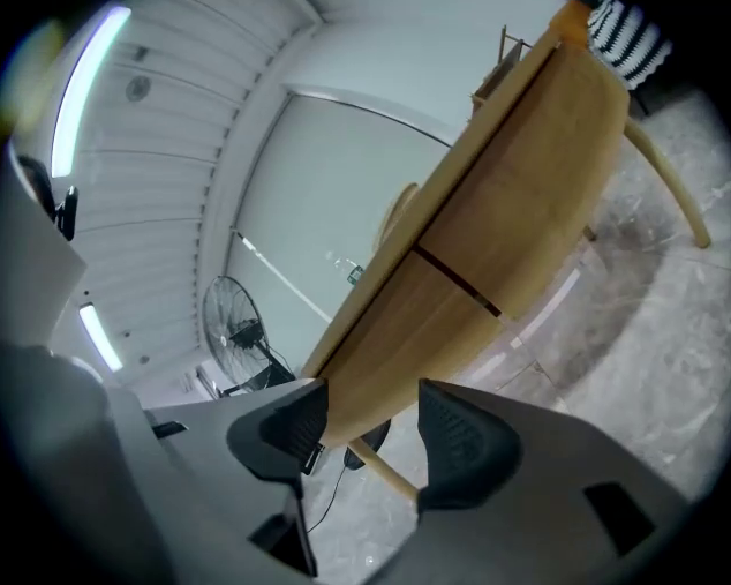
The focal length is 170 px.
what is distance of pixel x=277, y=218 to the camera
Report lengths in feet.
=> about 5.8 ft
Is pixel x=315, y=214 less than 3 ft from the camera? (yes/no)
=> no
Is the gap between the camera and pixel x=225, y=179 smaller than 2.3 ft? (yes/no)
=> no
Is pixel x=397, y=170 or is pixel x=288, y=194 the farther one from the camera?
=> pixel x=288, y=194
Using depth, how far is pixel x=315, y=214 from pixel x=397, y=170? Report lengths in feet.
=> about 2.8 ft
How far does the camera sit from pixel x=300, y=245? Report lengths in feet.
=> about 5.7 ft
How far away from the viewer does pixel x=298, y=295 sit? Report lengths in feet.
=> about 6.3 ft
